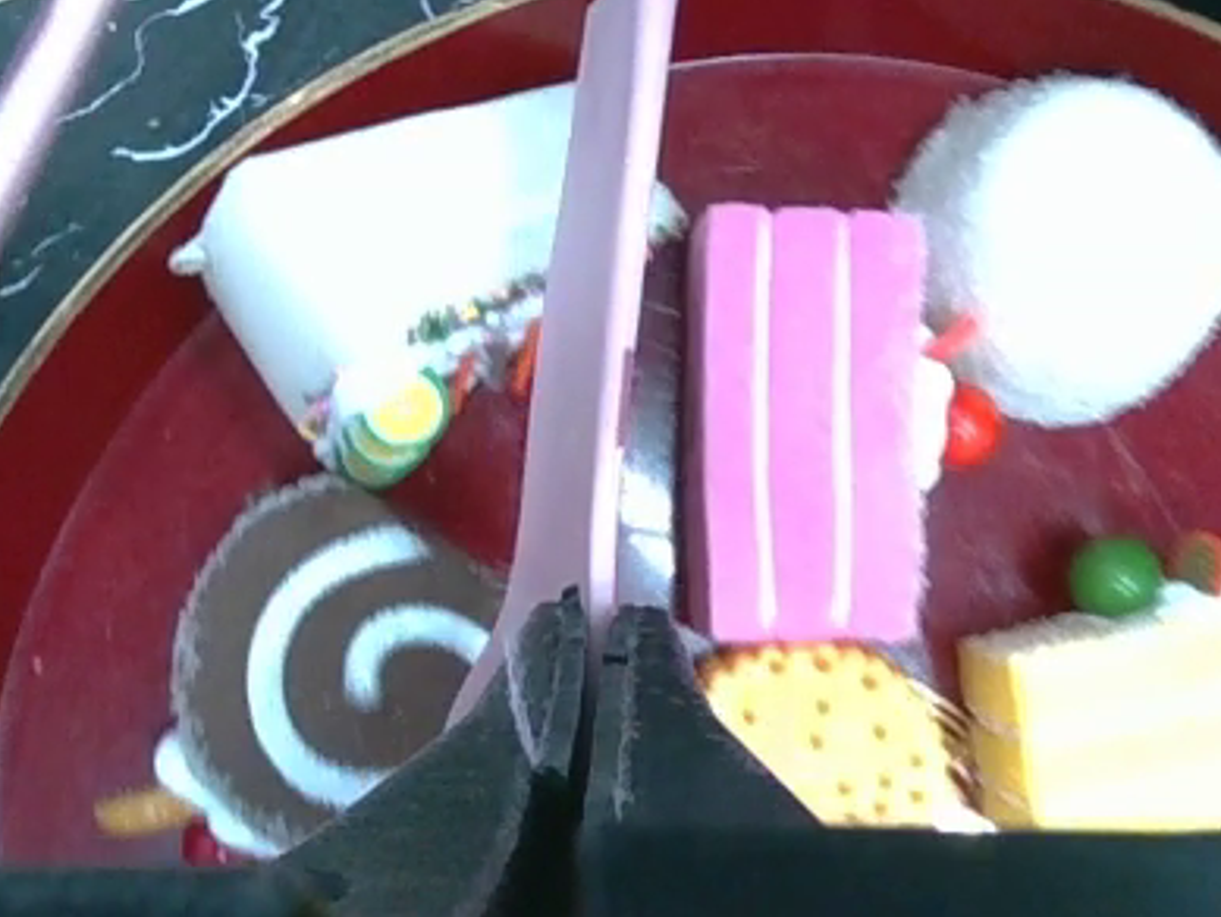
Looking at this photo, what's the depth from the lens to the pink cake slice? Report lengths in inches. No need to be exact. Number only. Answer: 8
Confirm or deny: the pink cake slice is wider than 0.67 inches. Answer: Yes
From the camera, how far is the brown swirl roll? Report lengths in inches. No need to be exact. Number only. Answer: 7
